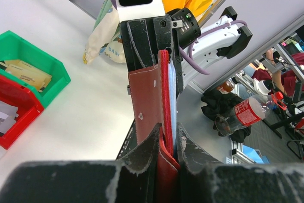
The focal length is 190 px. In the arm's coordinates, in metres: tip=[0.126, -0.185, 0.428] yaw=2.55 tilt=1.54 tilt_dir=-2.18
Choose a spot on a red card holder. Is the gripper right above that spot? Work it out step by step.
Red card holder: at (147, 98)
Spot straight below the gripper: (67, 199)
Error right in the image ~ -0.018 m, ignoring height (the point only appears right of the landing spot because of the viewpoint)
Error up in the image ~ 0.024 m
Image right, in the arm's axes = (cos(yaw), sin(yaw)) = (cos(2.55), sin(2.55)) = (-0.830, 0.558)
Image up, in the arm's axes = (-sin(yaw), cos(yaw)) = (-0.558, -0.830)
Move = error right * image right + error up * image up = -0.018 * (-0.830, 0.558) + 0.024 * (-0.558, -0.830) = (0.002, -0.030) m
Target = tip + move = (0.126, -0.185) + (0.002, -0.030) = (0.128, -0.215) m
Length of the move = sqrt(0.002**2 + (-0.030)**2) = 0.030 m
Lined up (within 0.02 m)? 0.030 >= 0.02, so no
